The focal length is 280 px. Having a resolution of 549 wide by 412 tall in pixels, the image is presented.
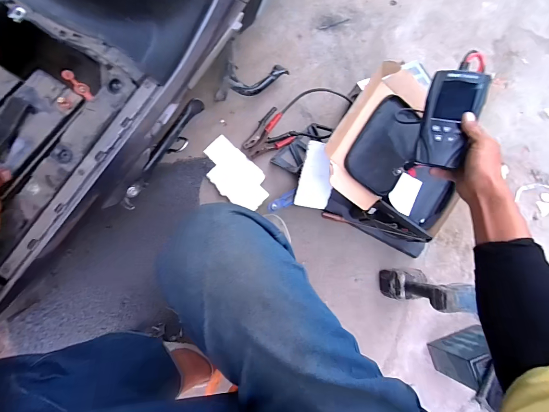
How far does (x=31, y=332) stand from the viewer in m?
0.618

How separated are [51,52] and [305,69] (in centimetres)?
60.5

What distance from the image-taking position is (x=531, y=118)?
94.6 centimetres

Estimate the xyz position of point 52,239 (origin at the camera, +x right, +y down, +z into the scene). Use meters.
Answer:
(-0.319, 0.049, 0.407)

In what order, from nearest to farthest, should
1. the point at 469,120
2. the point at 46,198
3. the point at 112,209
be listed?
1. the point at 46,198
2. the point at 469,120
3. the point at 112,209

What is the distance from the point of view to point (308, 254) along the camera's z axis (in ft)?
2.539

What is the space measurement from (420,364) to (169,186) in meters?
0.843

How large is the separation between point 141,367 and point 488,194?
0.606 m

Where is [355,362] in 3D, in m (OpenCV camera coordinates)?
(0.102, 0.198, 0.361)

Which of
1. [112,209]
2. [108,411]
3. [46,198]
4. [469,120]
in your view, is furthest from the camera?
[112,209]

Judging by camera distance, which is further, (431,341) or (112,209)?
(431,341)

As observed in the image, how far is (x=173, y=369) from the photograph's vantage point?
1.769 ft

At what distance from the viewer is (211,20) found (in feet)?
1.351

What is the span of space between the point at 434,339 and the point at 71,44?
3.403 ft

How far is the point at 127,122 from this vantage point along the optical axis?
410 mm

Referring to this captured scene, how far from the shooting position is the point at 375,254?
80.3 centimetres

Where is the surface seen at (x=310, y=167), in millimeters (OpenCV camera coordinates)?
(90, -97, 710)

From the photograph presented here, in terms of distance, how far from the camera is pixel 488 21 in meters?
0.937

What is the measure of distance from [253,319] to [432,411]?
81.7cm

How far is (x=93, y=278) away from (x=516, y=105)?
1.320m

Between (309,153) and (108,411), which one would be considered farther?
(309,153)

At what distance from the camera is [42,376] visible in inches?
13.76
